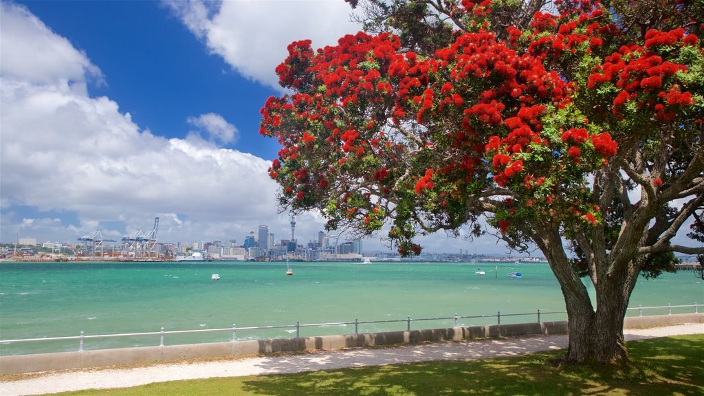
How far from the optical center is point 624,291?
11.6 meters

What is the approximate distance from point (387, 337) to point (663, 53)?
38.7ft

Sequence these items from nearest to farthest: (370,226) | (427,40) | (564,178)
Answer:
(564,178), (370,226), (427,40)

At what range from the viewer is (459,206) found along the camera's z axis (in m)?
9.42

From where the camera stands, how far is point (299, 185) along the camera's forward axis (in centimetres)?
1310

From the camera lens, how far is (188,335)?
26.4 meters

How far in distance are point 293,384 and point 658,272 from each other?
13246 millimetres

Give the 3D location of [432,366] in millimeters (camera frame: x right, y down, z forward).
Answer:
(2132, 4494, 12141)

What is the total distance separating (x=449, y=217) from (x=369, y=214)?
2.23 metres

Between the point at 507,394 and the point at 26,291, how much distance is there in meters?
68.0

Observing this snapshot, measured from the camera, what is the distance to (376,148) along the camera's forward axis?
11.6 meters

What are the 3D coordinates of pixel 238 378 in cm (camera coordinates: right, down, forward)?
(-274, 437, 1104)

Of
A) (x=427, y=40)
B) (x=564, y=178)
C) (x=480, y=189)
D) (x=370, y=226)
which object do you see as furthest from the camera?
(x=427, y=40)

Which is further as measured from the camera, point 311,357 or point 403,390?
point 311,357

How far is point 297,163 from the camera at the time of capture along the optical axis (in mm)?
13188

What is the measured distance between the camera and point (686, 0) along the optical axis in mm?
8047

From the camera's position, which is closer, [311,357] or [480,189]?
[480,189]

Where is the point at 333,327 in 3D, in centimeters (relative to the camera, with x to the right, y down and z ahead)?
(-119, 817, 2873)

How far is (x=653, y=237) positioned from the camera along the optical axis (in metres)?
12.6

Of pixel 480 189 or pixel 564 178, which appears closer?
pixel 564 178

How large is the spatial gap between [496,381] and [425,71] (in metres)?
6.99

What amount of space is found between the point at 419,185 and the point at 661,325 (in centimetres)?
1840

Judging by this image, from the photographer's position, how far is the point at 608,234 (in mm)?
13086
